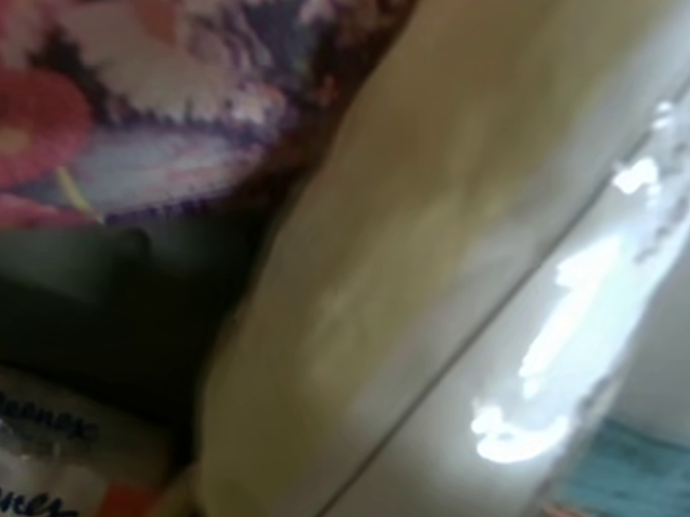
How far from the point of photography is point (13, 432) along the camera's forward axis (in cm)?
9.4

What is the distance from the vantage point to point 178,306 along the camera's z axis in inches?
4.34

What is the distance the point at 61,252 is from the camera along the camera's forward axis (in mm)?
101

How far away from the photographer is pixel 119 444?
0.346 feet

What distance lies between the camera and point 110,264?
0.104m

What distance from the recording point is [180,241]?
0.344 ft

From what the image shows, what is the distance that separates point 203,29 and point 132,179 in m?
0.015

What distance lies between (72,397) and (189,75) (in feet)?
0.293

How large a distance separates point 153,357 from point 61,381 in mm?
20

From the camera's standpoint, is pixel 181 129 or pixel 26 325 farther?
pixel 26 325

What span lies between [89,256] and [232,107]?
0.071 m

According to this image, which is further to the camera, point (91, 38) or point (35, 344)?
point (35, 344)

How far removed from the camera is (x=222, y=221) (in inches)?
4.11

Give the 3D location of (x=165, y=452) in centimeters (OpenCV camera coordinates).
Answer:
(-3.9, 4.3, 11.3)

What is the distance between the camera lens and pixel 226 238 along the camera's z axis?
0.349 ft

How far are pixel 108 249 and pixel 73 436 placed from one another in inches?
1.46

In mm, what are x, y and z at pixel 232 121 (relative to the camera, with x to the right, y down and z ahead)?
(-10, -13, 47)

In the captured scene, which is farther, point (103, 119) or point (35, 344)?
point (35, 344)

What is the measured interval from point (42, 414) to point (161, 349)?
0.083 ft

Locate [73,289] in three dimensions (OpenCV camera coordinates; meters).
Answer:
(-0.055, 0.006, 0.104)

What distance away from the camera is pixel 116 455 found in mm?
103
